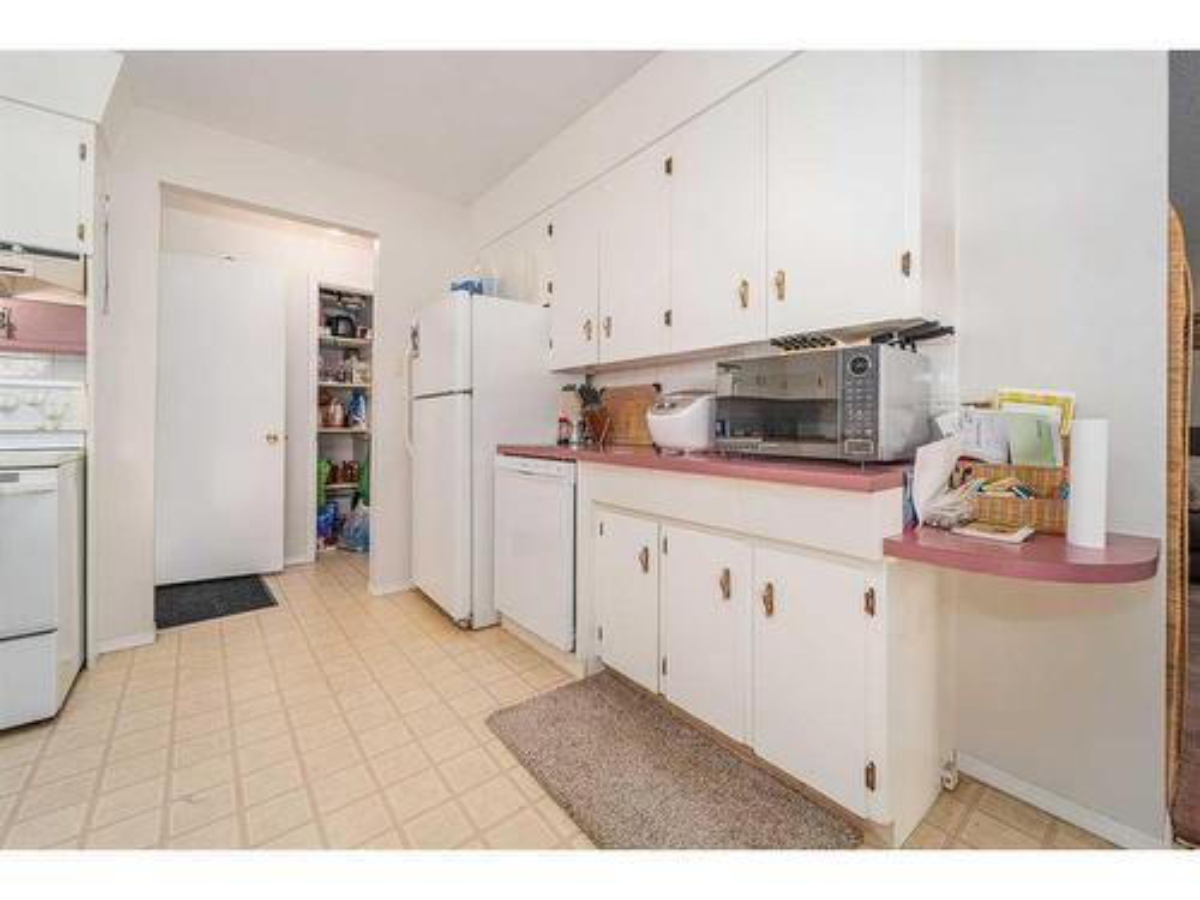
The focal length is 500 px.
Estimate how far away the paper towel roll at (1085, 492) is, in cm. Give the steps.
Endpoints: (1089, 419), (1086, 549)
True span ≈ 28.0 cm
Span in pixels = √((1089 - 1086)² + (549 - 419)²) = 130 px
Depth = focal length × true span / span in pixels = 500 × 28.0 / 130 = 107.7 cm
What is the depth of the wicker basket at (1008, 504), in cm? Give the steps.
Endpoints: (973, 499), (1066, 499)
True span ≈ 22.9 cm
Span in pixels = 1066 - 973 = 93 px
Depth = focal length × true span / span in pixels = 500 × 22.9 / 93 = 123.1 cm
